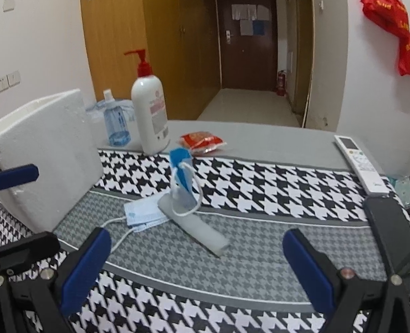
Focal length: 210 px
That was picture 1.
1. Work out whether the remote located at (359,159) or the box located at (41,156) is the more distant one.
the remote
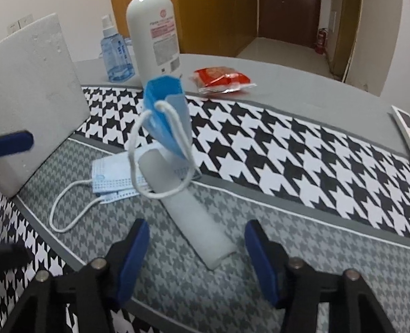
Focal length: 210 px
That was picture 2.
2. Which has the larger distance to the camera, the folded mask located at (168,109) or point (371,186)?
point (371,186)
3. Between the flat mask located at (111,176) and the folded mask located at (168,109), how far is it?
0.101 m
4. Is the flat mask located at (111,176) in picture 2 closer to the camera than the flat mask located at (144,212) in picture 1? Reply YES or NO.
YES
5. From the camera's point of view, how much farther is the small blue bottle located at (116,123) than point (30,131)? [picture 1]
0.221 m
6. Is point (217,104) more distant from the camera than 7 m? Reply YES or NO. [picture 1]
NO
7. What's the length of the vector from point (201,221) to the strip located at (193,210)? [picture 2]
0.010 m
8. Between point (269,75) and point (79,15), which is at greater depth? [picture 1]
point (269,75)
